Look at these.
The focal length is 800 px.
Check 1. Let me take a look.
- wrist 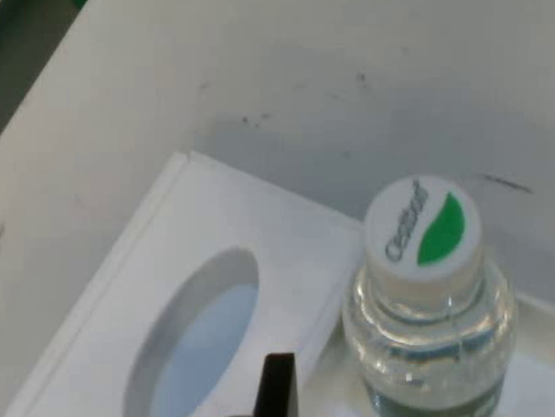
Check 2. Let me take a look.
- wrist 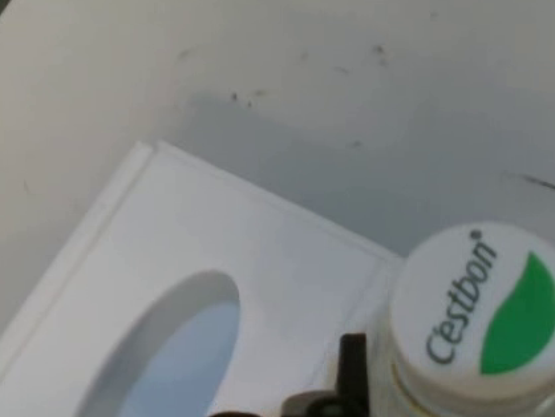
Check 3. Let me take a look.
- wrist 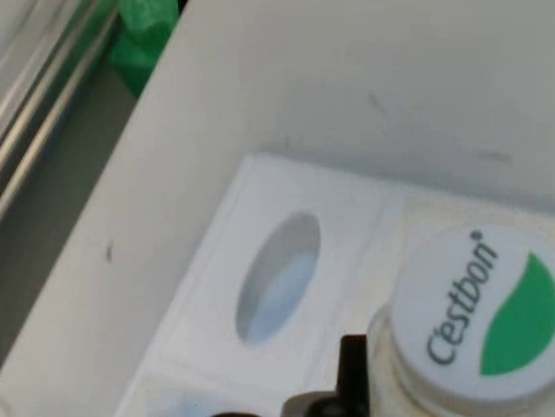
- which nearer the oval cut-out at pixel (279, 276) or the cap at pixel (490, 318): The cap.
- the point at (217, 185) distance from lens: 61.4 centimetres.
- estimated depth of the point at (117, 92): 91.6 centimetres.
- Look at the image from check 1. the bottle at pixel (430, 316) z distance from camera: 23.1 centimetres.
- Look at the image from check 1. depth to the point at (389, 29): 48.2 centimetres.
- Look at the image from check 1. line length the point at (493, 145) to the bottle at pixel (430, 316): 22.4 centimetres.
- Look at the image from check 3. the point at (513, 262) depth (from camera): 14.9 centimetres.
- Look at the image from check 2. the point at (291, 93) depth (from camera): 38.8 centimetres.
